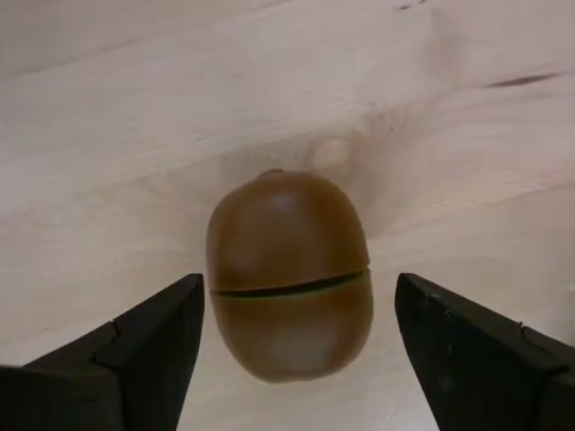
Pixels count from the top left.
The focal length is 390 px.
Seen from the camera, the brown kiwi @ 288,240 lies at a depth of 10.6 cm.
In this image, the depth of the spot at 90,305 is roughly 14.3 cm.
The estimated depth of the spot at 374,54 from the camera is 14.3 cm.
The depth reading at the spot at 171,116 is 13.8 cm.
